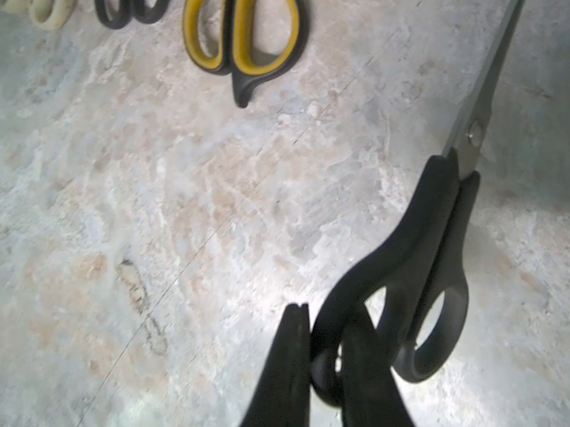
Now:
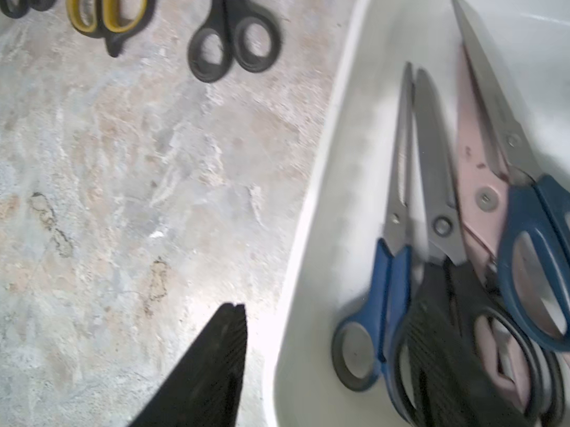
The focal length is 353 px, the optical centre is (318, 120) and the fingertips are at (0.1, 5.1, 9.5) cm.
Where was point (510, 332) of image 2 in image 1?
out of view
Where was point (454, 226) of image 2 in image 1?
out of view
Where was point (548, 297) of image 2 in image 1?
out of view
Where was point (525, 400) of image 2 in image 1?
out of view
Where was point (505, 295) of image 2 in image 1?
out of view
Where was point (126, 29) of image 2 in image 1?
[264, 70]
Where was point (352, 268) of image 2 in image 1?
out of view
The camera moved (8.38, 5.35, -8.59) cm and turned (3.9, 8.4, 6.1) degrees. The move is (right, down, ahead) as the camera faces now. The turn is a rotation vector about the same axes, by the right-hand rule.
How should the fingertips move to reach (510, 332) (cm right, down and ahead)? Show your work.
In image 1: out of view, so can't triangulate
Depth ≈ 16.8 cm
Right of the camera ≈ 9.2 cm
Down from the camera ≈ 9.4 cm
Offset = (right, down, depth) - fingertips = (9.2, 9.4, 16.8) - (0.1, 5.1, 9.5) = (9.1, 4.3, 7.3) cm
Would the fingertips close on that exact spot? no
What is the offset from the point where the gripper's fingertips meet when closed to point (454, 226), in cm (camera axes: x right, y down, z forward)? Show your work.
In image 1: out of view, so can't triangulate
Depth ≈ 18.0 cm
Right of the camera ≈ 6.9 cm
Down from the camera ≈ 5.0 cm
Offset = (right, down, depth) - fingertips = (6.9, 5.0, 18.0) - (0.1, 5.1, 9.5) = (6.8, -0.1, 8.5) cm
Would the fingertips close on that exact spot? no
